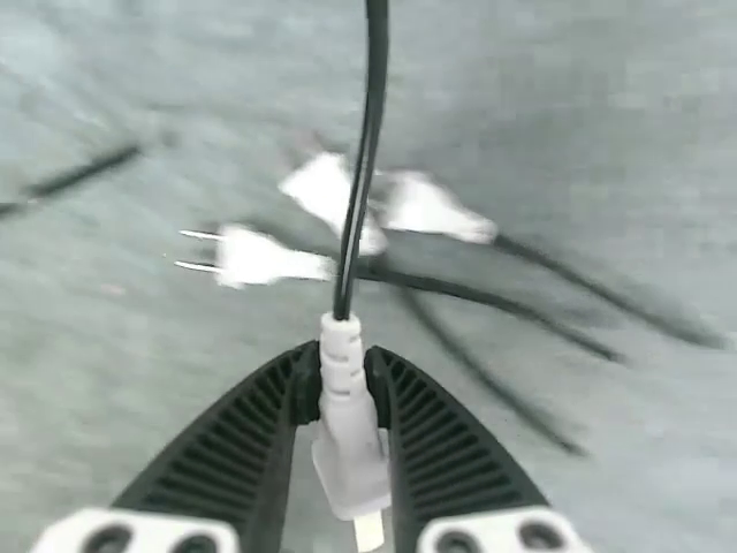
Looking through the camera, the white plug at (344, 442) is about 12 centimeters away.
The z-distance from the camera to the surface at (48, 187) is 20 centimeters.
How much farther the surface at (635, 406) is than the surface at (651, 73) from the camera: 3 centimeters.
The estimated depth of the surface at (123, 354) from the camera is 21 centimeters.
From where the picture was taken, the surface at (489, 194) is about 21 centimeters away.
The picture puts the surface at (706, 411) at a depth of 24 centimeters.
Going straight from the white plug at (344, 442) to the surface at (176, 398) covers 12 centimeters.
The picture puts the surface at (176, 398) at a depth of 22 centimeters.
